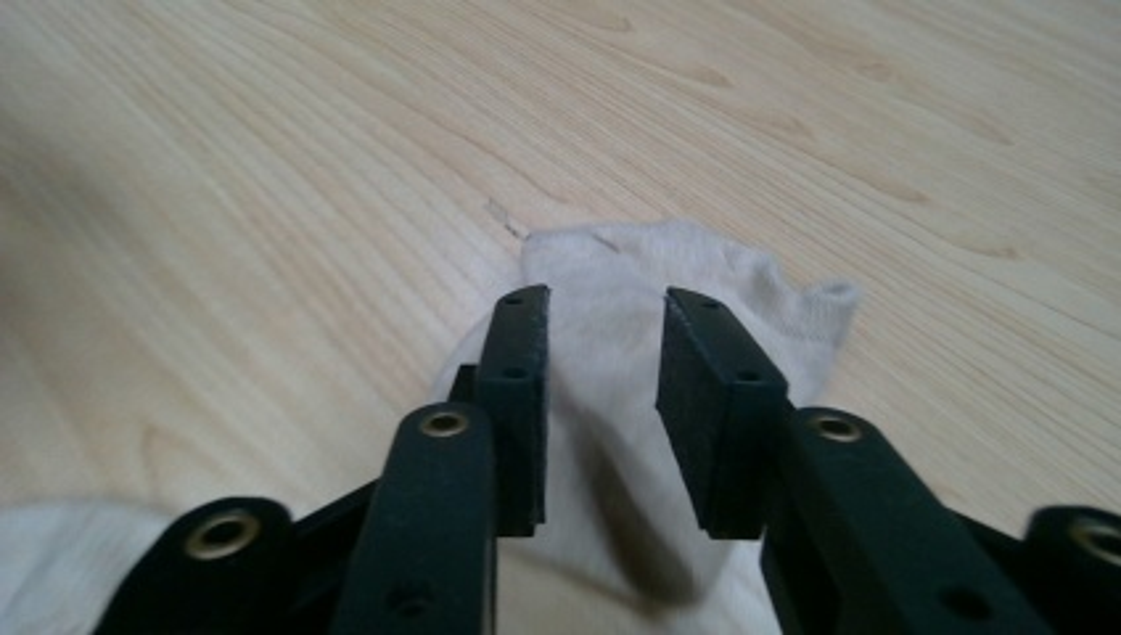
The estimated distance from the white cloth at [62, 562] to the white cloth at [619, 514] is 0.12 m.
